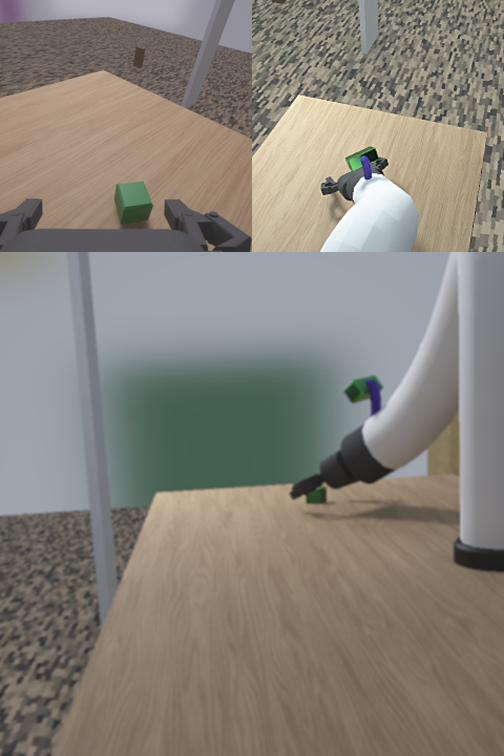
The block at x=132, y=203 appears at a camera distance of 15.1 cm.
The point at x=124, y=173 and the block at x=132, y=203 are 5.3 cm apart.
The point at x=116, y=70 is at a depth of 245.0 cm.
The estimated depth of the point at x=124, y=173 from the camera is 20.3 cm.
The range from the camera to the point at x=163, y=88 is 217.7 cm.
The image puts the point at x=190, y=102 at a depth of 184.8 cm.
